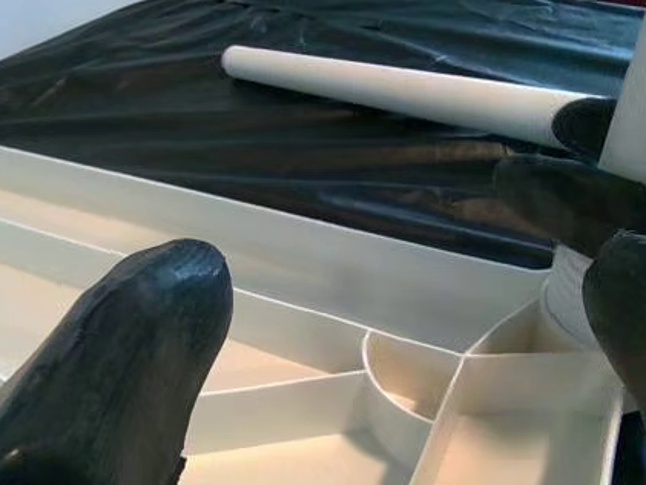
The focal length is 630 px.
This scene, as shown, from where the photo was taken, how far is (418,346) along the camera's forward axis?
22.2 cm

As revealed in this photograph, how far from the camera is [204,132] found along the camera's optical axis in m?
0.44

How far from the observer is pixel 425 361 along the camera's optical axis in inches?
8.78

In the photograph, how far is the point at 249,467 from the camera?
211mm

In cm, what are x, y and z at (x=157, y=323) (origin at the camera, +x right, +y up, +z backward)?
(-2.0, -1.0, -7.5)

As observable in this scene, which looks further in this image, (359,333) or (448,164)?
(448,164)

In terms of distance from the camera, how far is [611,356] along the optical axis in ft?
0.31

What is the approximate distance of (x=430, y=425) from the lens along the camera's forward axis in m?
0.20

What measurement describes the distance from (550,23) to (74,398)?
644 mm

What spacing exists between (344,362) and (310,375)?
0.01 metres

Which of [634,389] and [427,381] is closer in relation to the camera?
[634,389]

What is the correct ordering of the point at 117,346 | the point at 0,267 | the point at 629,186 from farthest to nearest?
the point at 0,267
the point at 629,186
the point at 117,346

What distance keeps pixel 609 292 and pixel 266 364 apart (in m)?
0.17

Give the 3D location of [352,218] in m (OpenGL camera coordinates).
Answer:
(0.016, 0.013, -0.341)

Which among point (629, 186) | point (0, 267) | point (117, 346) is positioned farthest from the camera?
point (0, 267)

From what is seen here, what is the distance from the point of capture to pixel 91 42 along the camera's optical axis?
23.41 inches

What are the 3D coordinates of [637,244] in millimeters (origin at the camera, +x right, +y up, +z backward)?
(46, 0, -88)

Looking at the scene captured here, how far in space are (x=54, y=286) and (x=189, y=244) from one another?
227mm

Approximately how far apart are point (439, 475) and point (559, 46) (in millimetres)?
470

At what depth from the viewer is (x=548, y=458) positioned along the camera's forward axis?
19.8cm

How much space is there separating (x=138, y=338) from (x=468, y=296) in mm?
209

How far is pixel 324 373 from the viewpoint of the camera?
24.0 cm
